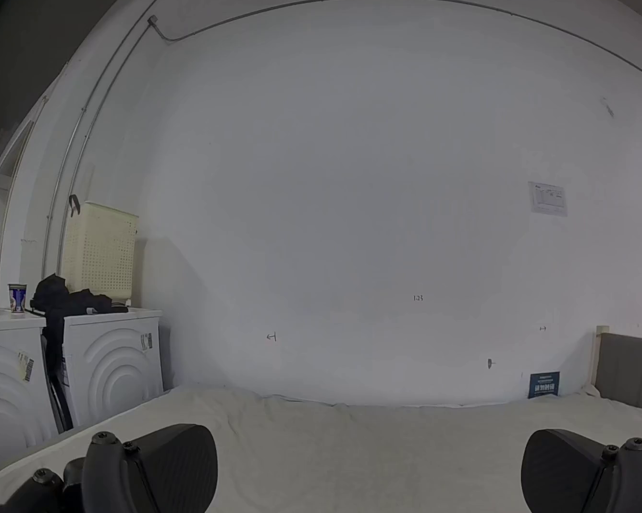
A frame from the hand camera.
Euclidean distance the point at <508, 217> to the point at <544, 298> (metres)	0.422
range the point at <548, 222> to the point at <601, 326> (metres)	0.589
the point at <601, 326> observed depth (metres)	0.785
